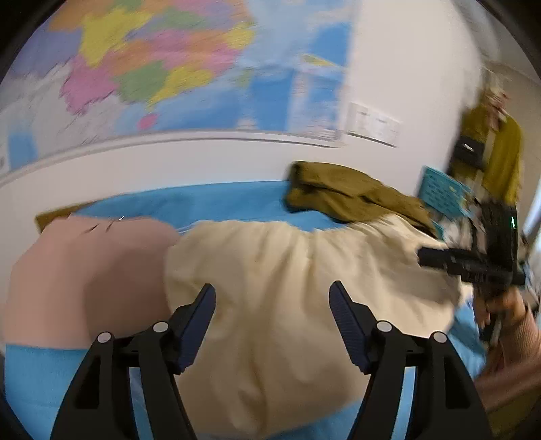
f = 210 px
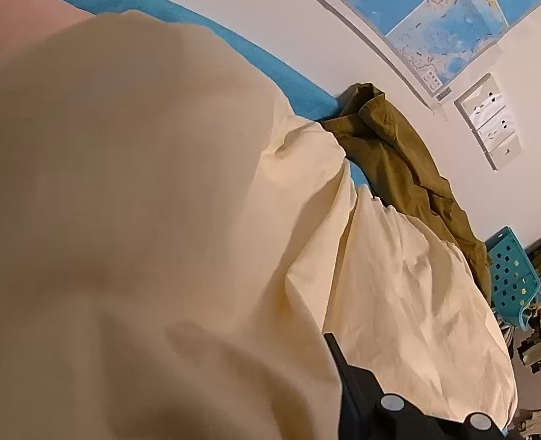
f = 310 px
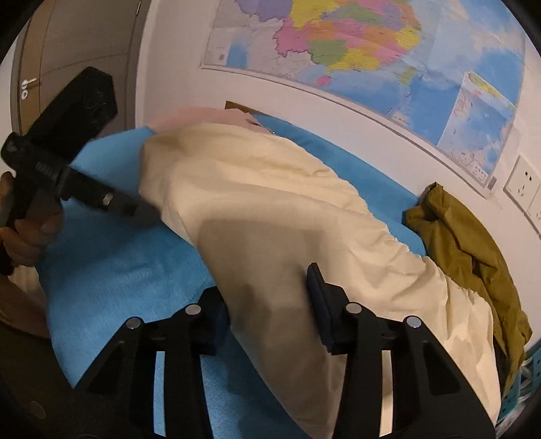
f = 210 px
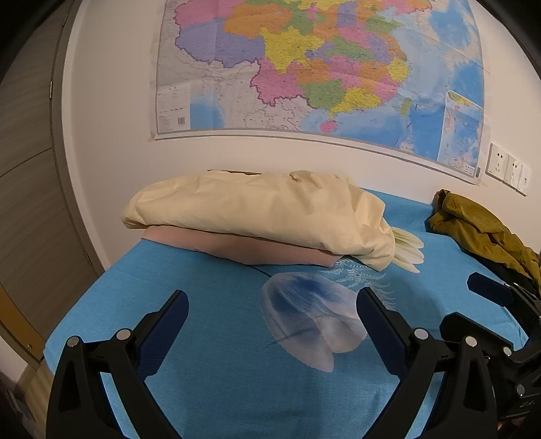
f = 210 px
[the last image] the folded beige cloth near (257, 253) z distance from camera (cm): 27
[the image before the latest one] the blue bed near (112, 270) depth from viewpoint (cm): 17
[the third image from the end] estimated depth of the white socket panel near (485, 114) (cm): 44
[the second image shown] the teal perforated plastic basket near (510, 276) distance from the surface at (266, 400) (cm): 99
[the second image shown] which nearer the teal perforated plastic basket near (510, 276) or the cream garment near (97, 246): cream garment
